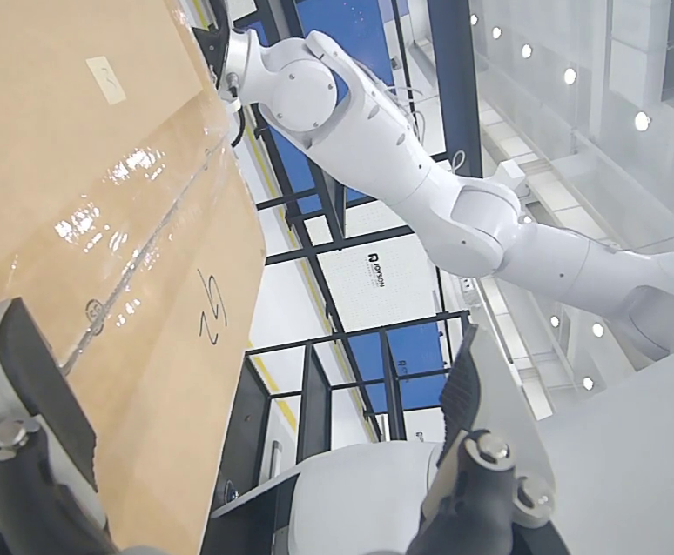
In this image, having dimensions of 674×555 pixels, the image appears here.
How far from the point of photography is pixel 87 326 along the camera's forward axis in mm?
129

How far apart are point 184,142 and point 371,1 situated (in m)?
2.94

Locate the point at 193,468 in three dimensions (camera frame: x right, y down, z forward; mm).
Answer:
(-65, 88, 179)

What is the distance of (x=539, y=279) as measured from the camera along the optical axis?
2.005ft

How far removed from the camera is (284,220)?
11.218ft

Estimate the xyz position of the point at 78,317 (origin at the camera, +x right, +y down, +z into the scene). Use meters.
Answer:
(-0.086, 0.013, 0.126)

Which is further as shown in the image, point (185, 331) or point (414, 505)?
point (414, 505)

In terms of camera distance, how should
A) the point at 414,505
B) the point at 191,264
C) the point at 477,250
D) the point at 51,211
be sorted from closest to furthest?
the point at 51,211 < the point at 191,264 < the point at 414,505 < the point at 477,250

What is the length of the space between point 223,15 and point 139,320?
1.263 ft

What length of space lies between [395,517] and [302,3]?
2966 mm

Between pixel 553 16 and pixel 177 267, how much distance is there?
5941mm

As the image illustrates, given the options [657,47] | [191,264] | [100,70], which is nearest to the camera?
[100,70]

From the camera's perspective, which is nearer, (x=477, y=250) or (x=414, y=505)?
(x=414, y=505)

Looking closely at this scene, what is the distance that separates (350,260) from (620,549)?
10.914 ft

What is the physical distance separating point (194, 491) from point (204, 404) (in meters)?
0.04

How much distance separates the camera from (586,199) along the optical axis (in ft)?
14.91

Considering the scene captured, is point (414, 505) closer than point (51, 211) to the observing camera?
No

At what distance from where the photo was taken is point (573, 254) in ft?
1.95

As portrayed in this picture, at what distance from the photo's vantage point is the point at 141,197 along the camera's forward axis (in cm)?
18.1

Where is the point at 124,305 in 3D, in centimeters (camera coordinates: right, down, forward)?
(-8.2, 1.0, 15.0)

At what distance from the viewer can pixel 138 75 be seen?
204mm

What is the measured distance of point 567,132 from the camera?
490.3cm

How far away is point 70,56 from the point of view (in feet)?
0.51
